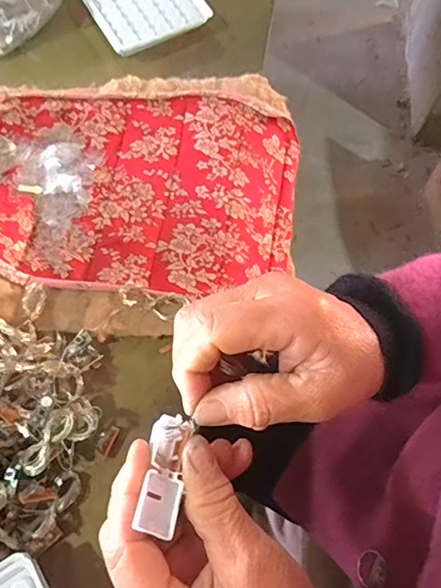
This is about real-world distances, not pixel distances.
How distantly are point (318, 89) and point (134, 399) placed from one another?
4.097 feet

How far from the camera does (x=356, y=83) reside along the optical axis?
146.9 cm

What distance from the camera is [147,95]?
1.396ft

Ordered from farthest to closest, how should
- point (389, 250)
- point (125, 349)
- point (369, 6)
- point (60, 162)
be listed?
1. point (369, 6)
2. point (389, 250)
3. point (60, 162)
4. point (125, 349)

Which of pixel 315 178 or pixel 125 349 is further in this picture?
pixel 315 178

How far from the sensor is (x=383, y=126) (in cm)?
133.6

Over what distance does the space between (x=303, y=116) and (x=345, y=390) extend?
120.8 cm

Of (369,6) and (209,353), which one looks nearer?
(209,353)

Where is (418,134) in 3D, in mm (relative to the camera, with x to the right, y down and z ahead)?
(519, -415, 1299)

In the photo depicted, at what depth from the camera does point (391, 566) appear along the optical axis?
35.6cm

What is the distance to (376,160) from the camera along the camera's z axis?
128.4 cm

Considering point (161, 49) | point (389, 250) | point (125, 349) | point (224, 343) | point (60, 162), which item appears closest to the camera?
point (224, 343)

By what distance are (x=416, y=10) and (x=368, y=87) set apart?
0.798ft

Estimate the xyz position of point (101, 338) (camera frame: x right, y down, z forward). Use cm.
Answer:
(-8.6, 3.3, 34.5)

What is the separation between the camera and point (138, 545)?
199mm

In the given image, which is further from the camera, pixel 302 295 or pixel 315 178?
pixel 315 178

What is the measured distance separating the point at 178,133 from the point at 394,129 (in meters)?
1.083

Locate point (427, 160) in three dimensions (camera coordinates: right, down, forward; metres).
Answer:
(0.533, -0.340, 1.268)

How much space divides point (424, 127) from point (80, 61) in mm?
1071

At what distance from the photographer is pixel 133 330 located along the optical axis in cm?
35.1

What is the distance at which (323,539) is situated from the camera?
0.420 meters

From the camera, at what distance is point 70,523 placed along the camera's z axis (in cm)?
30.2

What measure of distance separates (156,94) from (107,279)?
17.5 cm
